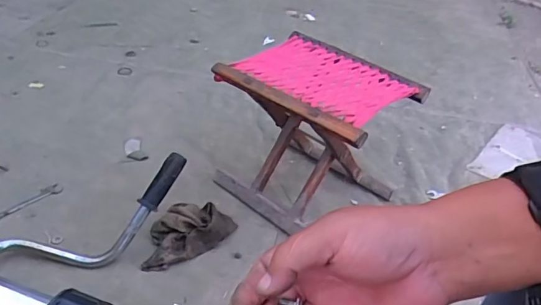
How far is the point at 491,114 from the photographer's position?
1.285 metres

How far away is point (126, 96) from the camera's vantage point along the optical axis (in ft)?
4.169

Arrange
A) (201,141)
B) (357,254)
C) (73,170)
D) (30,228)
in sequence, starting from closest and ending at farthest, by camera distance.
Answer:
(357,254) → (30,228) → (73,170) → (201,141)

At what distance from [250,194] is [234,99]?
0.403 metres

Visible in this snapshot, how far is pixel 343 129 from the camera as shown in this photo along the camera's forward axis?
71.1 cm

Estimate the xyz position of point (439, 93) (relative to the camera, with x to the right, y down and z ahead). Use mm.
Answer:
(523, -183, 1402)

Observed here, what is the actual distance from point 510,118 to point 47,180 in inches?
47.72

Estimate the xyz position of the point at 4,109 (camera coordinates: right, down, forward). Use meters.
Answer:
(-0.704, -0.114, 1.203)

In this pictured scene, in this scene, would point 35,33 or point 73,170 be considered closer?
point 73,170

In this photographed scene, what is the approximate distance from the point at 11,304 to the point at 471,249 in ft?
0.987

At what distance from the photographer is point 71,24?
1.645 m

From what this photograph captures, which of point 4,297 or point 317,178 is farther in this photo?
point 317,178

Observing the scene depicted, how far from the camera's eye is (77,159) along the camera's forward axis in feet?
3.448

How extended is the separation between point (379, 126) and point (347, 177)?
269 millimetres

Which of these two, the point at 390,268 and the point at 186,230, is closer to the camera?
the point at 390,268

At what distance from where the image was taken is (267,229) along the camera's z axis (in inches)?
37.00

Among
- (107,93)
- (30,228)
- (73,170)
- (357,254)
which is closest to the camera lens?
(357,254)

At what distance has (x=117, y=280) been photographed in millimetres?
793

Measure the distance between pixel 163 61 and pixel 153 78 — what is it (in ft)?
0.373

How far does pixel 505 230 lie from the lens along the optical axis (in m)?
0.268

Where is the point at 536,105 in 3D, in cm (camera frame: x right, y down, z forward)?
(79.4, -14.0, 135.4)

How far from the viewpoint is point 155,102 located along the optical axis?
1278 millimetres

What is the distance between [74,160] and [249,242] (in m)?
0.464
